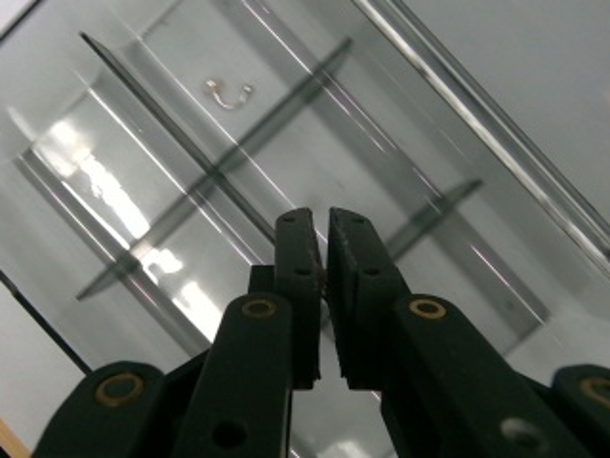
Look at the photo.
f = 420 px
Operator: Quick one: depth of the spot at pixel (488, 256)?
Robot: Its depth is about 15.4 centimetres.
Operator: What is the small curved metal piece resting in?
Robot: A clear plastic tray or container
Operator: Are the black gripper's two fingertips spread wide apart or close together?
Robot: Close together
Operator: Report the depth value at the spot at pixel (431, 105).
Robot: I'd estimate 15.0 centimetres.
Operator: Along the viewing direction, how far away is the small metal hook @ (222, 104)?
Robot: I'd estimate 14.9 centimetres.
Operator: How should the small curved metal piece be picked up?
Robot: Grip it gently by its thin curved body, keeping the fingers clear of the clear dividers.
